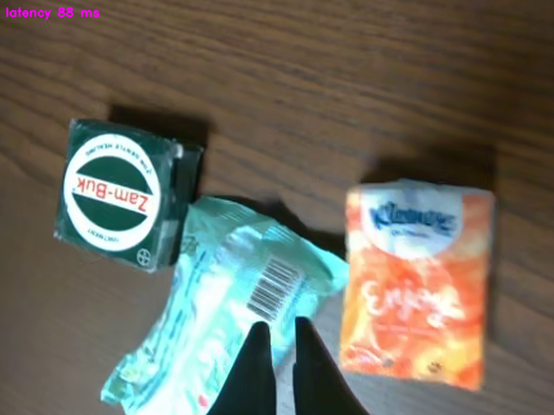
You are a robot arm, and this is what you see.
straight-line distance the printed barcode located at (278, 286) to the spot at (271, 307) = 1 cm
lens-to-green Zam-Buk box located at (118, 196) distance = 19 cm
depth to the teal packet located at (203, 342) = 17 cm
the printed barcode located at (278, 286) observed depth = 17 cm
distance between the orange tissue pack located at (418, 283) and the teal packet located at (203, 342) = 9 cm
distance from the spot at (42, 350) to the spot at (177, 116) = 16 cm
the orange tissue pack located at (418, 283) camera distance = 15 cm
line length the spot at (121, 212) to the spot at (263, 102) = 8 cm
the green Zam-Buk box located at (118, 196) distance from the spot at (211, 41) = 9 cm
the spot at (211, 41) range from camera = 20 cm
